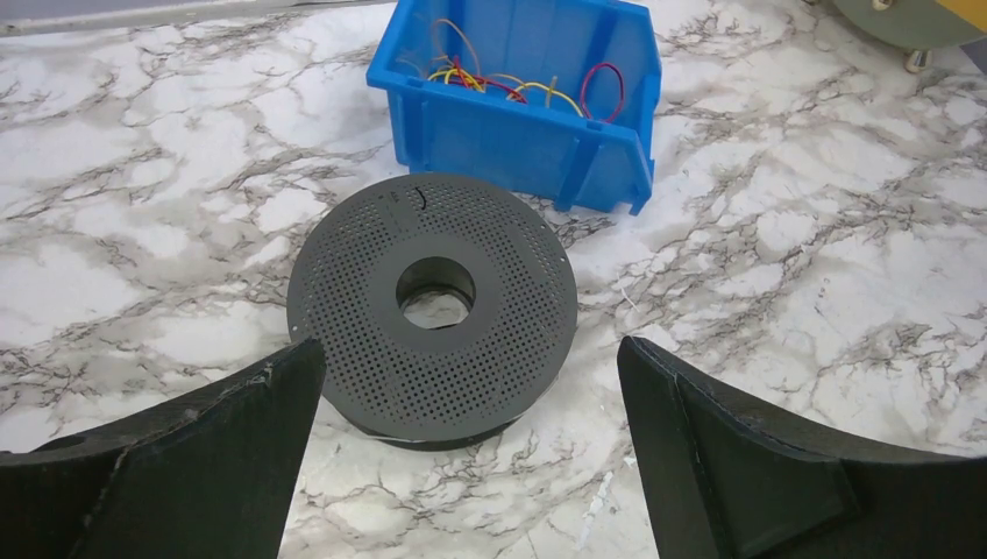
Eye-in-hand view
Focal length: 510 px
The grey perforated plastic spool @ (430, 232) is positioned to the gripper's left.
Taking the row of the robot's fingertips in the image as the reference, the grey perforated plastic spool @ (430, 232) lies above it.
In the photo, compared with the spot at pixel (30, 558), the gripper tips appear higher.
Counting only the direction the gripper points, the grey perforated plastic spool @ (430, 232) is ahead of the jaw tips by 185 mm.
